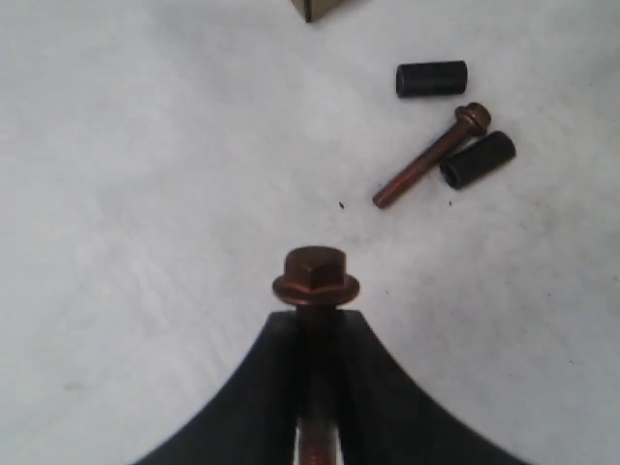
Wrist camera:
Am I right that the white cloth at <146, 145> is closer to the camera than the spot at <301, 267>, or not?
Nope.
Could you figure out which of the spot at <11, 392> and the copper bolt at <315, 281> is farther away?
The spot at <11, 392>.
Checking: how far is the loose bolt at <431, 158> from my camera right now in meters?
0.268 m.
i need the depth for the spot at <1, 122>
Give it in meters.
0.277 m.
From the camera's point of view, is the spot at <234, 292> more than 0.5 m away?
Nope.
Tell me the distance from the camera to the spot at <582, 187>. Give it in meters.
0.277 m.
